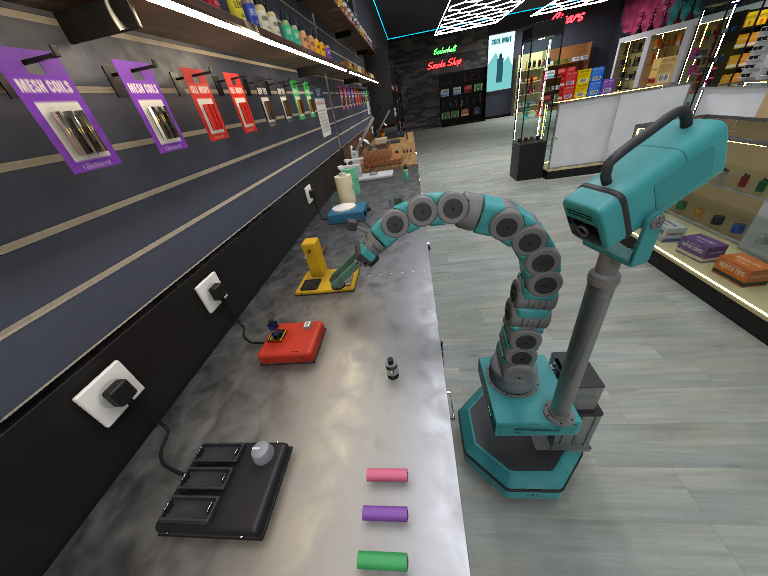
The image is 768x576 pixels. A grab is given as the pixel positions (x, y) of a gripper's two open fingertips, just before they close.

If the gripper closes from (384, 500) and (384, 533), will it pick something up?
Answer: Yes

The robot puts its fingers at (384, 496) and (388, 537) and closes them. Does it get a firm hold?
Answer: Yes

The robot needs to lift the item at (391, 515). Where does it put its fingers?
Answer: [[386, 500], [386, 532]]

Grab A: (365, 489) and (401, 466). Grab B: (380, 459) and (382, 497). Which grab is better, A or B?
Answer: B

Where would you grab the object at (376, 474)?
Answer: [[387, 491], [388, 464]]

